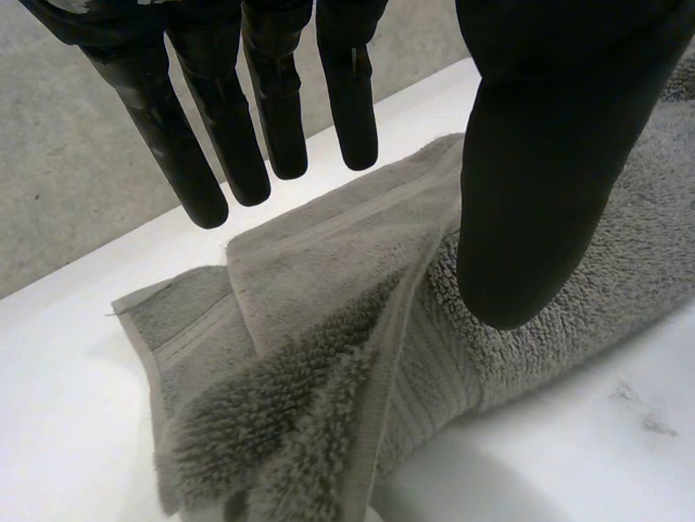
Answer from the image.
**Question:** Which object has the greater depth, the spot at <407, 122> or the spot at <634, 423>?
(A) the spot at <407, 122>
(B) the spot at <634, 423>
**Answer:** A

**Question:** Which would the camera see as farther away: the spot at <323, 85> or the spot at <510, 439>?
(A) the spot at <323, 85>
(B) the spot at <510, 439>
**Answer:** A

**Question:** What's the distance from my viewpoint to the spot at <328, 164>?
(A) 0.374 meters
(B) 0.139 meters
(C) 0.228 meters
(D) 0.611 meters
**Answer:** D

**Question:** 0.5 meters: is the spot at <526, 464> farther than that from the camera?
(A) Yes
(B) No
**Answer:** B

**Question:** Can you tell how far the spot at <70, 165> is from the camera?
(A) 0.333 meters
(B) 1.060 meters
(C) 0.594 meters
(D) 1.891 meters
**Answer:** C

